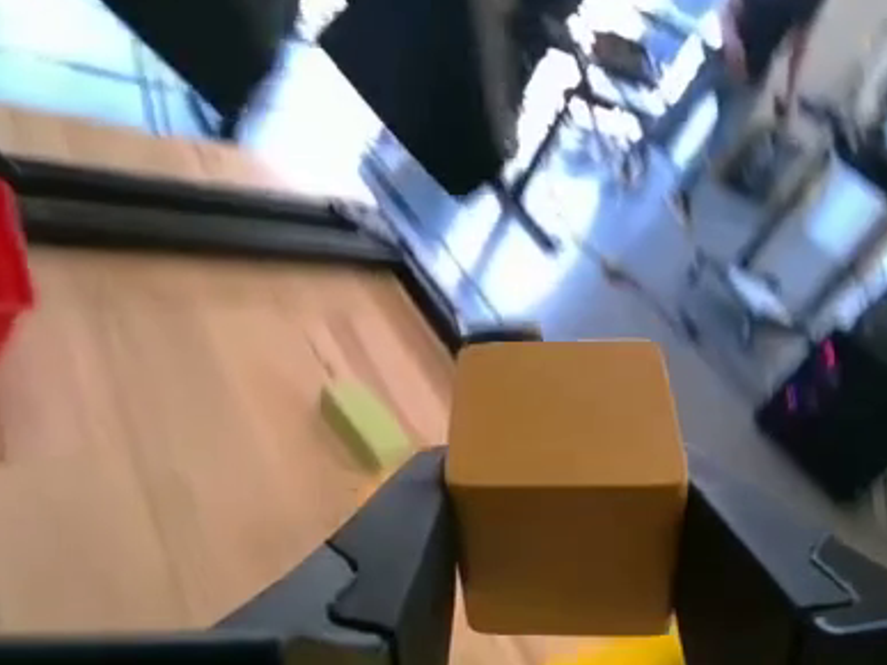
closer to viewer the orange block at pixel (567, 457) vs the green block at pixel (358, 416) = orange block
